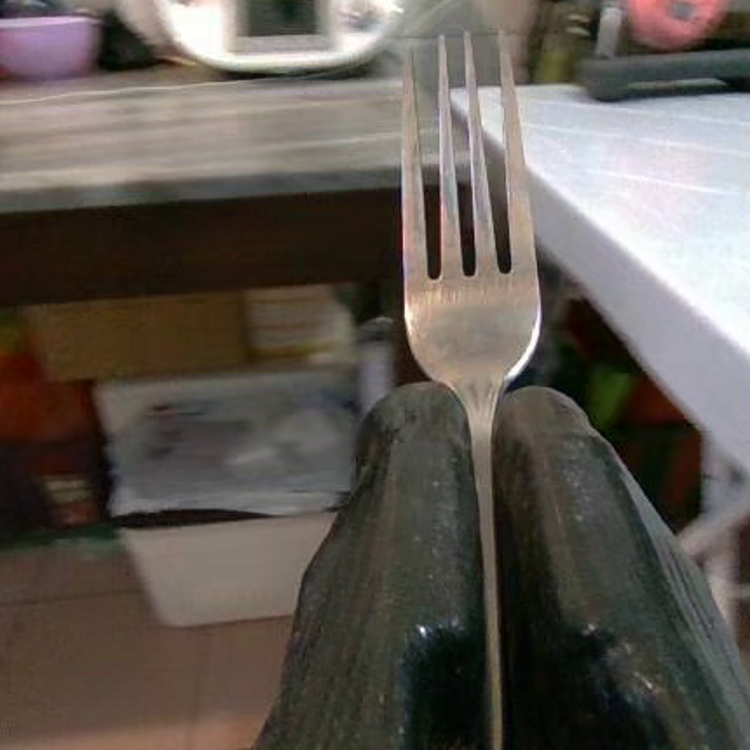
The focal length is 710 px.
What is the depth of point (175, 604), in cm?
101.6
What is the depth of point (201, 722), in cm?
91.3
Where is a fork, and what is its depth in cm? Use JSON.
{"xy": [471, 325], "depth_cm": 11.8}
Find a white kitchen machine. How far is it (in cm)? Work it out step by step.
Location: (236, 20)
Edges: (164, 20), (398, 20)
Size in the image = 398 - 164 = 234 px
Real size: about 26.9 cm
Depth = focal length * real size / size in the image = 710 * 26.9 / 234 = 81.6 cm
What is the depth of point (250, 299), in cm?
106.4
